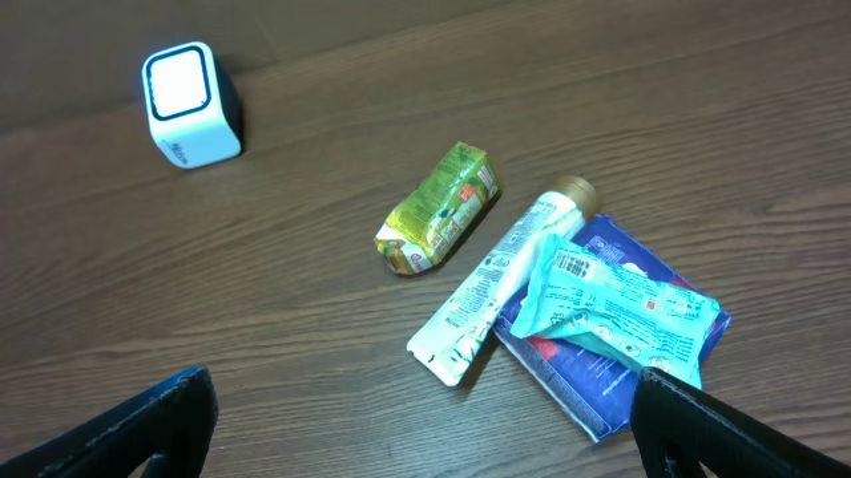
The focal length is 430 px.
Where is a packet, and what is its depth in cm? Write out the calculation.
Pixel: (427, 223)
Edges: (389, 264), (489, 160)
Size in pixels = sqrt((489 - 389)^2 + (264 - 160)^2) = 144 px
Physical size: about 13.4 cm
Distance = focal length * physical size / size in pixels = 430 * 13.4 / 144 = 40.0 cm
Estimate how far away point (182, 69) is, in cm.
50.4
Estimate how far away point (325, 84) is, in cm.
57.3
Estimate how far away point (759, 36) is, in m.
0.483
